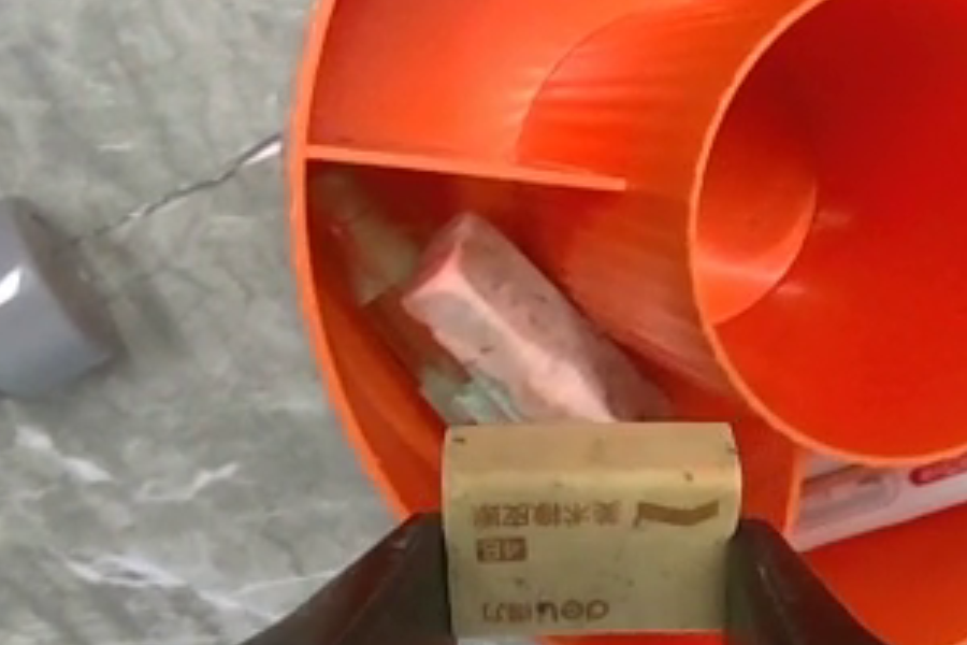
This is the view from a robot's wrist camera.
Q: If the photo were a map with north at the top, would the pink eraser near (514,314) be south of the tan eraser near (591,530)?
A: No.
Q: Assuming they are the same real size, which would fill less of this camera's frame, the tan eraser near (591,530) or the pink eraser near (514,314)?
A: The pink eraser.
